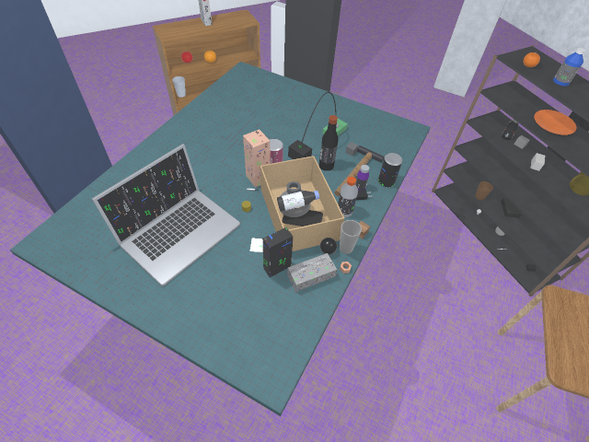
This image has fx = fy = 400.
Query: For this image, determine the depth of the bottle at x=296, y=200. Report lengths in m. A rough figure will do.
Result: 1.3 metres, roughly.
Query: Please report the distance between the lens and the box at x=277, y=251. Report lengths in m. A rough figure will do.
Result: Maybe 1.2 metres.
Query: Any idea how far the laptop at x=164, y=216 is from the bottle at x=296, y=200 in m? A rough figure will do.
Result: Around 0.5 metres, point to point.
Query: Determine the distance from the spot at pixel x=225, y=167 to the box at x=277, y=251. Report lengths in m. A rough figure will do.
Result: About 0.5 metres apart.
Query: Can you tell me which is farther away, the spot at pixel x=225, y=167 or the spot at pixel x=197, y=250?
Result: I'd go with the spot at pixel x=225, y=167.
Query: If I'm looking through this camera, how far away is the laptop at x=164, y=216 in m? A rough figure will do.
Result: I'd say 1.4 metres.
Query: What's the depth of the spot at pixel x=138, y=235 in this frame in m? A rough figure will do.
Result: Estimated at 1.3 metres.
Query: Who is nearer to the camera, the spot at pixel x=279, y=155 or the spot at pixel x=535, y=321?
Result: The spot at pixel x=279, y=155.
